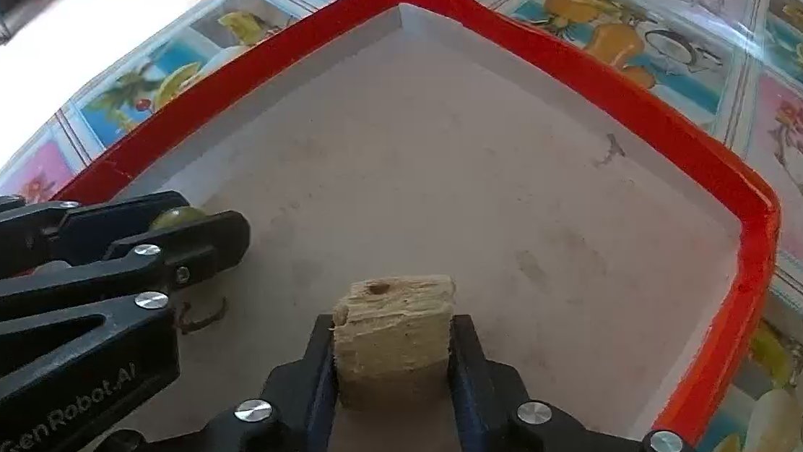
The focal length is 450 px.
Operator: Measure the width of the beige chunk at pixel (391,325) from the image. I need it in cm. Format: JSON
Robot: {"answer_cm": 2.6}
Operator: Estimate how far from the lens the beige chunk at pixel (391,325) is. I need it in cm. Format: JSON
Robot: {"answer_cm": 9.8}
